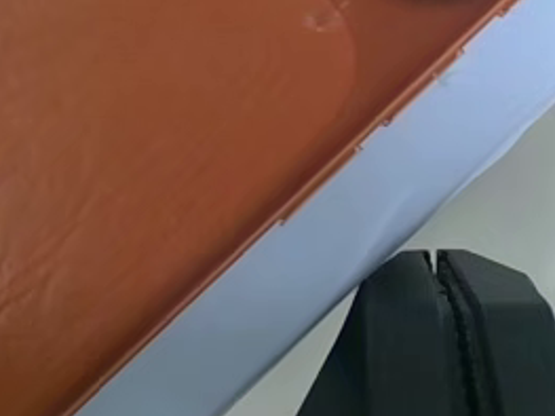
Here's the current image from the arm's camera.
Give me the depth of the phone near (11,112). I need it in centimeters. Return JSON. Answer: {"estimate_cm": 9.6}
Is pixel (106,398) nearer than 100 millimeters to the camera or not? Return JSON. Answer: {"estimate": true}
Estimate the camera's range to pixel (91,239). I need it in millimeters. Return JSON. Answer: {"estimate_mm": 95}
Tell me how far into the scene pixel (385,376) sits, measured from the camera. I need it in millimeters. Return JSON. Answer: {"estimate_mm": 70}
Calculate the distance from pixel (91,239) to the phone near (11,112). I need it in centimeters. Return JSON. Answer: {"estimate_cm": 1.7}
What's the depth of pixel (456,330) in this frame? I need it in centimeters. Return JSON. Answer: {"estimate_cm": 8.2}
